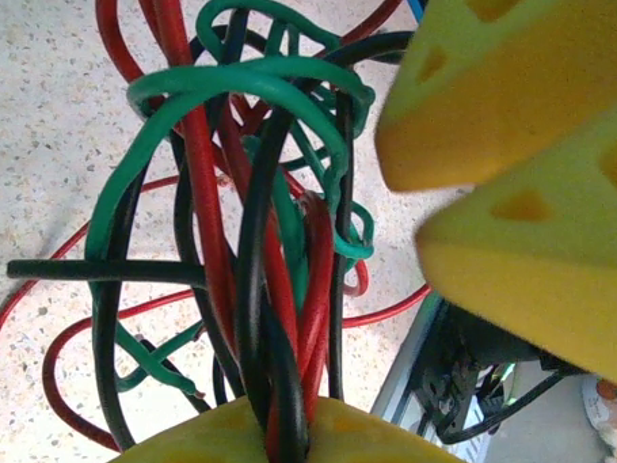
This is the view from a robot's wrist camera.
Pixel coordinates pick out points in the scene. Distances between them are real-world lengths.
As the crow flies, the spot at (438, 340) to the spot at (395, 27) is 32.7 centimetres.
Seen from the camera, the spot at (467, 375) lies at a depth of 45.4 centimetres.
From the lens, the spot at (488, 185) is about 6.5 centimetres away.
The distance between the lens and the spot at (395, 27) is 56.0 centimetres.
